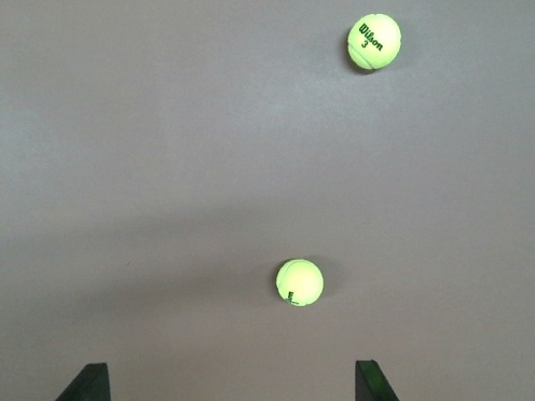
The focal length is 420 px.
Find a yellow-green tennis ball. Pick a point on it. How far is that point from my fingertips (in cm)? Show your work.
Where the fingertips would meet: at (232, 369), depth ≈ 16.4 cm
Yellow-green tennis ball: at (373, 38), depth ≈ 52.2 cm
Ahead = object depth − fingertip depth = 52.2 − 16.4 = 35.8 cm
Right of the fingertips ≈ 15.3 cm
Down from the fingertips ≈ -28.5 cm
Straight-line distance = √(ahead² + right² + down²) = √(35.8² + 15.3² + (-28.5)²) = 48.2 cm
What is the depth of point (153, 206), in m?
0.626
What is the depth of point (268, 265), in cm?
64.0
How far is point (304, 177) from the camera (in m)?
0.616
